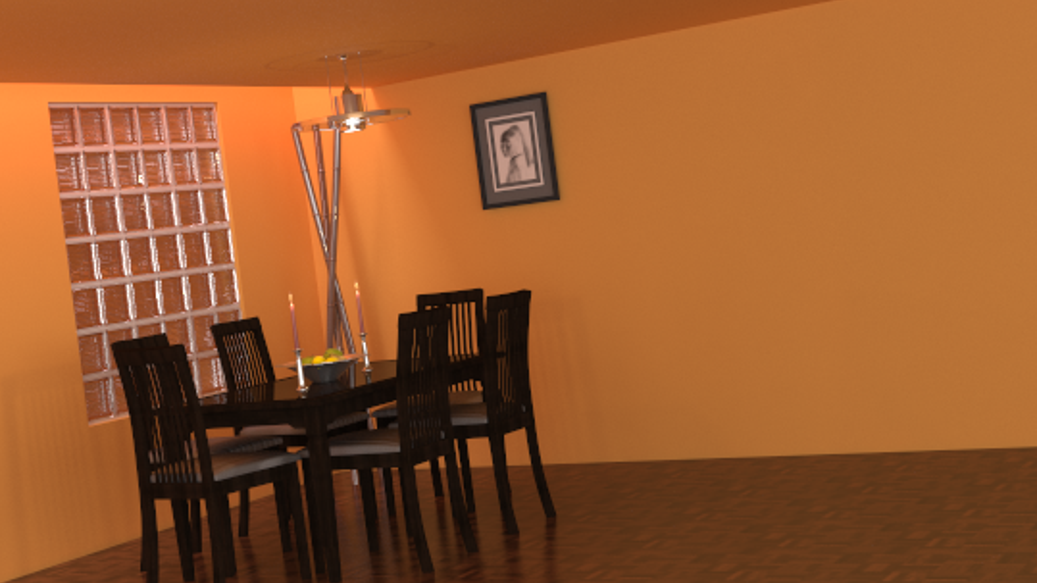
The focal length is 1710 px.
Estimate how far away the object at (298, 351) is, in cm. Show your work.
Edges: (288, 293), (304, 394)
Real span ≈ 33.6 cm
Span in the image = √((304 - 288)² + (394 - 293)²) = 102 px
Distance from the camera = focal length × real span / span in the image = 1710 × 33.6 / 102 = 563.3 cm
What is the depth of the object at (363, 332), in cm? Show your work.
Edges: (357, 281), (367, 370)
Real span ≈ 32.1 cm
Span in the image = √((367 - 357)² + (370 - 281)²) = 90 px
Distance from the camera = focal length × real span / span in the image = 1710 × 32.1 / 90 = 609.9 cm
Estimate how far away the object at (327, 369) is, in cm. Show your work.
Edges: (295, 373), (368, 369)
Real span ≈ 25.2 cm
Span in the image = √((368 - 295)² + (373 - 369)²) = 73 px
Distance from the camera = focal length × real span / span in the image = 1710 × 25.2 / 73 = 590.3 cm
